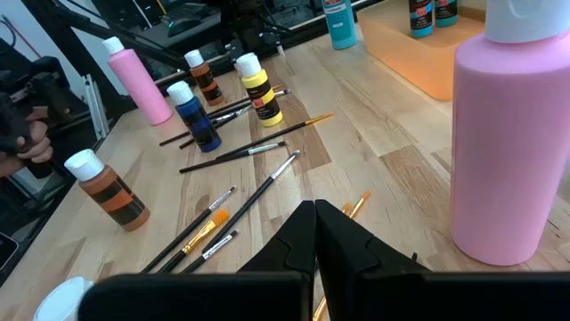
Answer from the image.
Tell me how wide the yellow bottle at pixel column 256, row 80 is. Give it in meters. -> 0.032 meters
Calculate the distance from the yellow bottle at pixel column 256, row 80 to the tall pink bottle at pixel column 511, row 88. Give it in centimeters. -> Approximately 29.5 centimeters.
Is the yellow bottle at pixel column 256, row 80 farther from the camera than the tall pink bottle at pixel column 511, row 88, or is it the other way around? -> It would be the yellow bottle.
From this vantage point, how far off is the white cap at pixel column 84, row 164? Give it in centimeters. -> 28.1 centimeters.
